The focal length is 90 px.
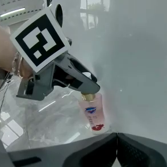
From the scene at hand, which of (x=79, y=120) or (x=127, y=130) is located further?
(x=79, y=120)

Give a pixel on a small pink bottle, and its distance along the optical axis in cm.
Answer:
[93,113], 25.9 cm

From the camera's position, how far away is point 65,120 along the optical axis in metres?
0.452

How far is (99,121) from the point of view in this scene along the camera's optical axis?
28.2 cm

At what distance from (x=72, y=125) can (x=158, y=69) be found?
427 millimetres

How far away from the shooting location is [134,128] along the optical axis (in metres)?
0.196

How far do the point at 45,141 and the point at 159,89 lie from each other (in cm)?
48.7

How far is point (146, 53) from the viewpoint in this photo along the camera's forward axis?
0.346 ft

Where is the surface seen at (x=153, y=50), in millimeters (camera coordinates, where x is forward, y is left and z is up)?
(94, -97, 54)

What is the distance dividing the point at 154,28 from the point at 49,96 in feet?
2.463

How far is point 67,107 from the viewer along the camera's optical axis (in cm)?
53.7

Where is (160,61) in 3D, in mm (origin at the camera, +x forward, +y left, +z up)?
(89, -107, 37)

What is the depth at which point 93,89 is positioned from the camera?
19.5 centimetres

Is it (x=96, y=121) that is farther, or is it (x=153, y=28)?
(x=96, y=121)

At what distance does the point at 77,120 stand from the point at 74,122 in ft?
0.080

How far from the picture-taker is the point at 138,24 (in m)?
0.099

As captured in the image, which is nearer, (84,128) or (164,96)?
(164,96)

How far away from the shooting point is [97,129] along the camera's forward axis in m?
0.305
